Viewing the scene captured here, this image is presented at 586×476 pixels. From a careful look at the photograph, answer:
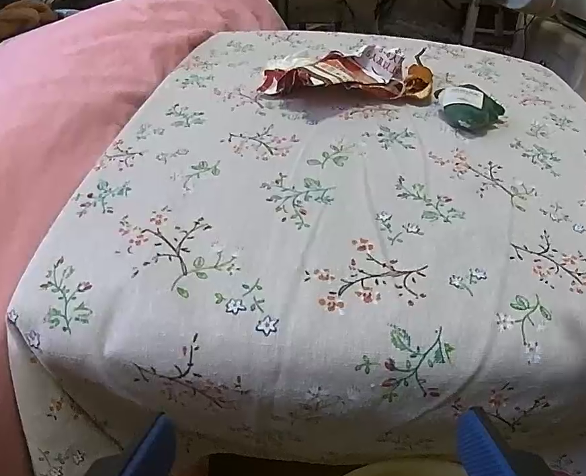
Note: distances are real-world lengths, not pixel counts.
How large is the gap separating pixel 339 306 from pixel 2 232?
21.0 centimetres

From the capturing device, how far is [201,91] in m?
0.369

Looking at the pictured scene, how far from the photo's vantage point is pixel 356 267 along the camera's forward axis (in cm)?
19.8

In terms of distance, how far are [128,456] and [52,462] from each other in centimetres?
16.7

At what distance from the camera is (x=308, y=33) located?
0.515 m

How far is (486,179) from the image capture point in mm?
262

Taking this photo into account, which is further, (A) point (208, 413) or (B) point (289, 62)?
(B) point (289, 62)

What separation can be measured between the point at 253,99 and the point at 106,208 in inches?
6.94

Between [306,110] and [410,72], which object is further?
[410,72]

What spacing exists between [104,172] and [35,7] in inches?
30.58

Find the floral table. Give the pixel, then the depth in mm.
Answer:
(350,231), 219 mm

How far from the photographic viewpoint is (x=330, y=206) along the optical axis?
0.771ft

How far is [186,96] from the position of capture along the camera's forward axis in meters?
0.363

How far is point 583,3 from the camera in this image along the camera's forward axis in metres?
0.814

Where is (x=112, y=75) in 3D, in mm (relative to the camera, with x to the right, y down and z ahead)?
(-179, -168, 364)

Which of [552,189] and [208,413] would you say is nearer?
[208,413]

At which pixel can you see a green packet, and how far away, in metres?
(467,105), 0.308 metres

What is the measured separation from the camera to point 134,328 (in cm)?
17.2

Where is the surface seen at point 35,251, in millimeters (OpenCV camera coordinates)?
(-157, 2, 218)
